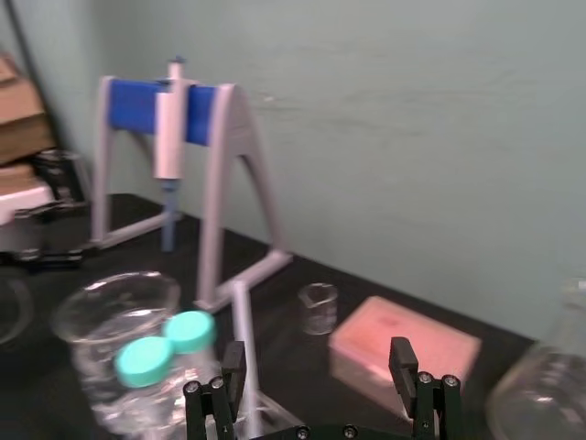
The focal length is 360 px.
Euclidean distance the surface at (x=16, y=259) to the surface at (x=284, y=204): 624 millimeters
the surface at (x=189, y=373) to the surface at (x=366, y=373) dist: 164 millimeters
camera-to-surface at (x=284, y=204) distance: 939 millimeters
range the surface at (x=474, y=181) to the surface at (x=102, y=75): 1241 millimeters
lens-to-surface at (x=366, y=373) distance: 338 millimeters
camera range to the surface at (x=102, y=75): 1238 millimeters
